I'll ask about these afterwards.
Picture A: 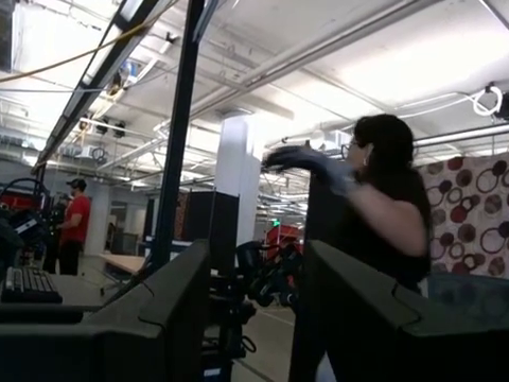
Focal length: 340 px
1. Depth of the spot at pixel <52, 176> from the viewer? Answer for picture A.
Close to 503 centimeters.
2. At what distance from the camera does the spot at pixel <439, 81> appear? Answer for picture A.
About 389 centimeters from the camera.
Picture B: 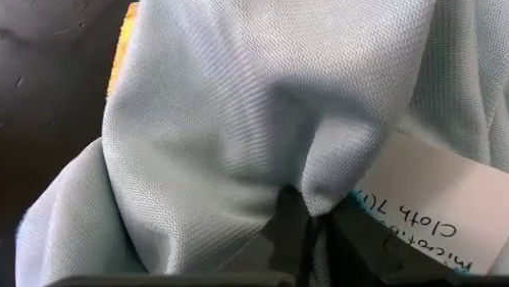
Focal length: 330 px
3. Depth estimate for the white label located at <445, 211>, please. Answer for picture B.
It's roughly 9 centimeters from the lens.
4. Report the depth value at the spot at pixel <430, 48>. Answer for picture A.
The camera is 338 centimeters from the spot at pixel <430, 48>.
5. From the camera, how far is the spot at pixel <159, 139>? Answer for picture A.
Close to 557 centimeters.
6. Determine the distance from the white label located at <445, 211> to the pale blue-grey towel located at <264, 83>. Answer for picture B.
Close to 6 centimeters.
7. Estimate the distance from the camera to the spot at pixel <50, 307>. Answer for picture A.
About 95 centimeters from the camera.
